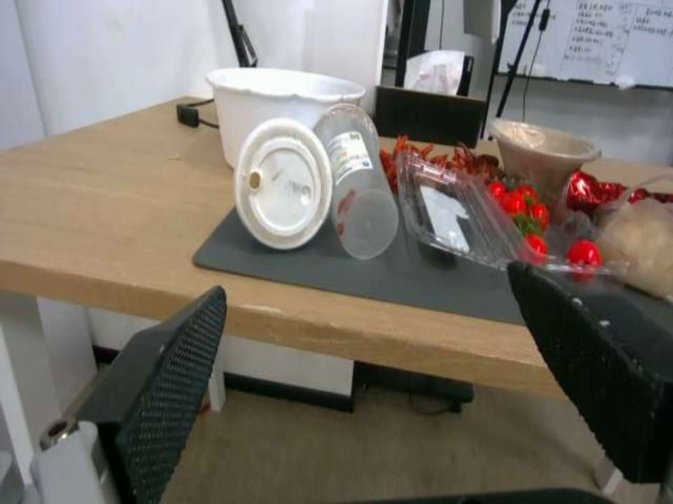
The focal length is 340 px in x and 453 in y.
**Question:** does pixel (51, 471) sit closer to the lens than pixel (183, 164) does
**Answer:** Yes

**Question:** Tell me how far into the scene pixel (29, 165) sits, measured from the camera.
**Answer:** 40.1 cm

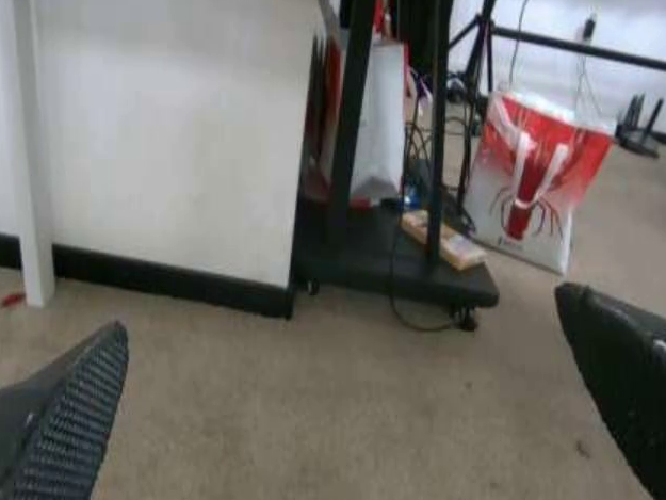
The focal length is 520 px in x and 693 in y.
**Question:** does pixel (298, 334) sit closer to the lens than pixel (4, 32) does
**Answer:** No

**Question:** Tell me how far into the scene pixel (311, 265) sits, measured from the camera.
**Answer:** 98.0 cm

